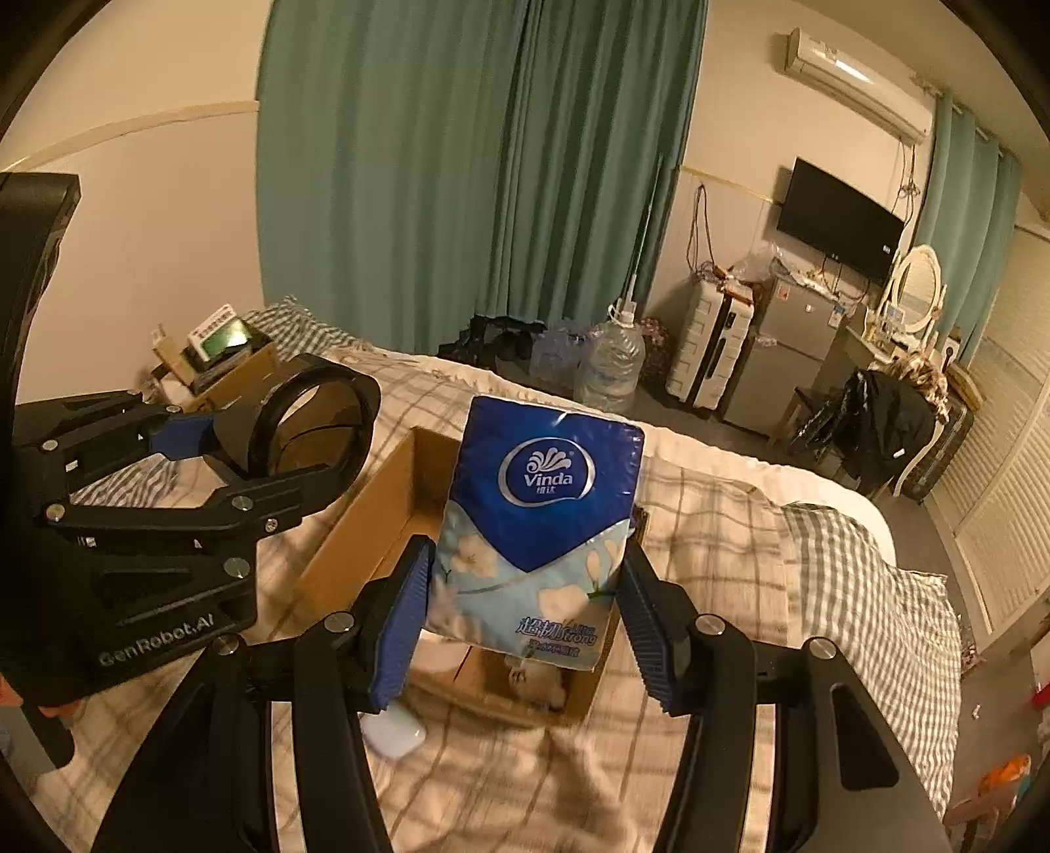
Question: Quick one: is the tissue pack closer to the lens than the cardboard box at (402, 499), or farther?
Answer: Closer

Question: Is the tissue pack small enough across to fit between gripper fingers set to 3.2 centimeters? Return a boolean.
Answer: False

